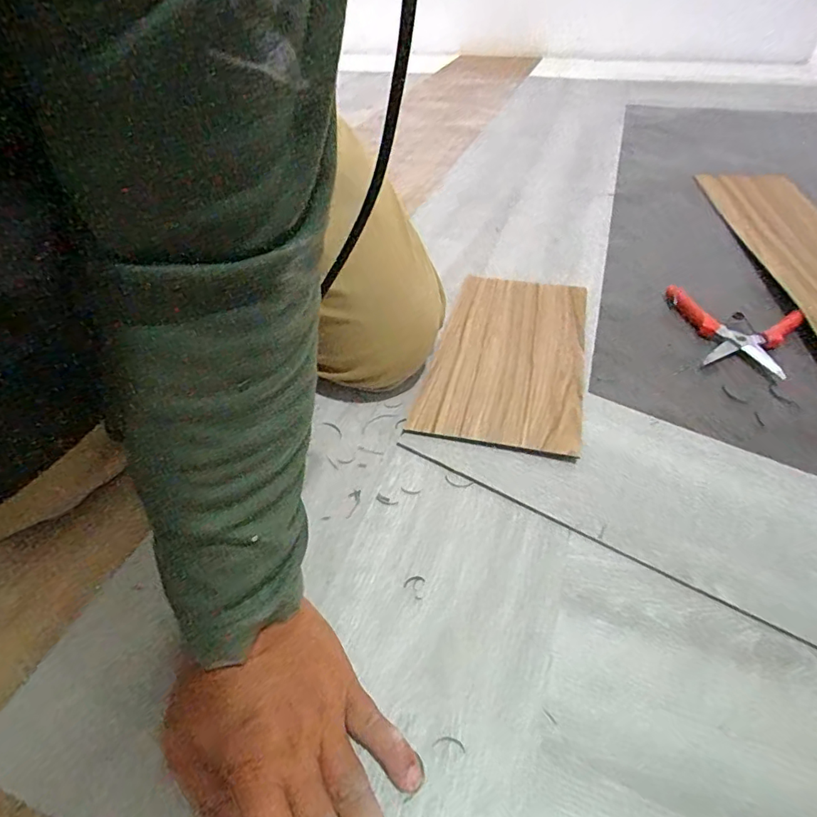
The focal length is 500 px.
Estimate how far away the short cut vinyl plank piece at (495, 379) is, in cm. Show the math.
Opposite edges: (403, 424), (582, 423)
Physical span ≈ 19.1 cm
Apparent span = √((582 − 403)² + (424 − 423)²) = 179 px
Distance from the camera = focal length × physical span / apparent span = 500 × 19.1 / 179 = 53.4 cm
